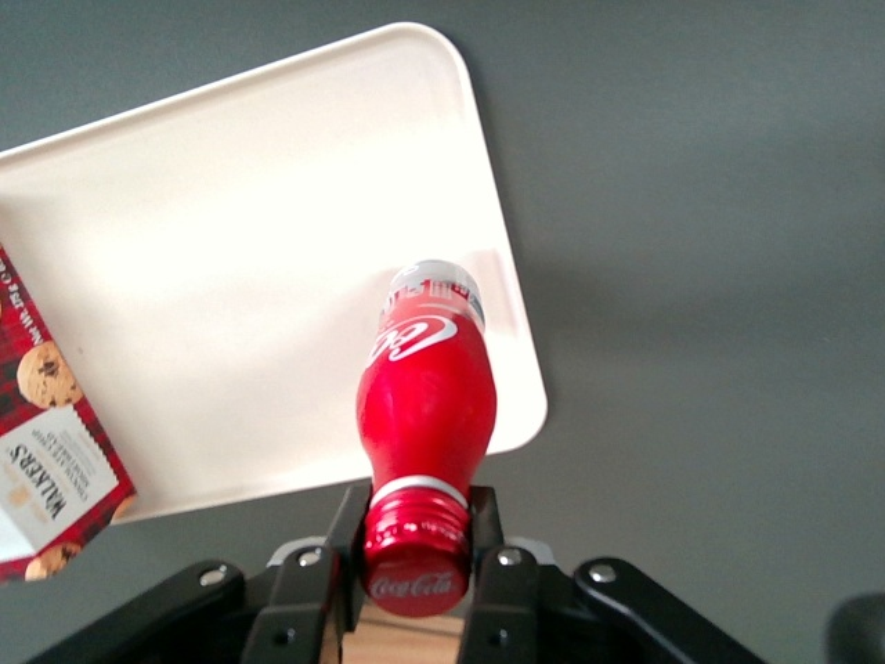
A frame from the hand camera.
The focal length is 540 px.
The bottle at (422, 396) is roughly 0.04 meters across.
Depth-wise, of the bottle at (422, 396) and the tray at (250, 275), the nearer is the bottle.
